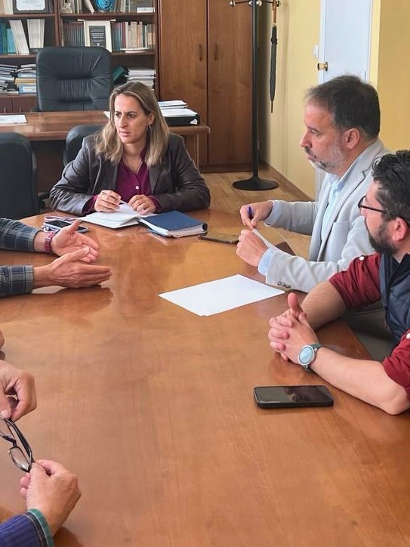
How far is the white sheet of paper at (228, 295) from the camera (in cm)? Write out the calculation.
Edges: (159, 296), (283, 292)
True size parallel to the image plane: about 32.2 cm
Apparent size = sqrt((283 - 159)^2 + (296 - 292)^2) = 124 px
Focal length: about 860 px
Depth = focal length * true size / apparent size = 860 * 32.2 / 124 = 223.3 cm
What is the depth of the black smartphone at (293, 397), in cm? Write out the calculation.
Edges: (253, 397), (332, 395)
True size parallel to the image plane: about 14.8 cm
Apparent size = sqrt((332 - 253)^2 + (397 - 395)^2) = 79 px
Depth = focal length * true size / apparent size = 860 * 14.8 / 79 = 161.1 cm
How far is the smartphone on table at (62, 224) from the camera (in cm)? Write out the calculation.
Edges: (42, 227), (88, 229)
True size parallel to the image plane: about 16.2 cm
Apparent size = sqrt((88 - 42)^2 + (229 - 227)^2) = 46 px
Depth = focal length * true size / apparent size = 860 * 16.2 / 46 = 302.9 cm
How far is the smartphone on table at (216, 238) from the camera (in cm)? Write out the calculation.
Edges: (199, 236), (238, 240)
True size parallel to the image plane: about 12.6 cm
Apparent size = sqrt((238 - 199)^2 + (240 - 236)^2) = 39 px
Depth = focal length * true size / apparent size = 860 * 12.6 / 39 = 277.8 cm
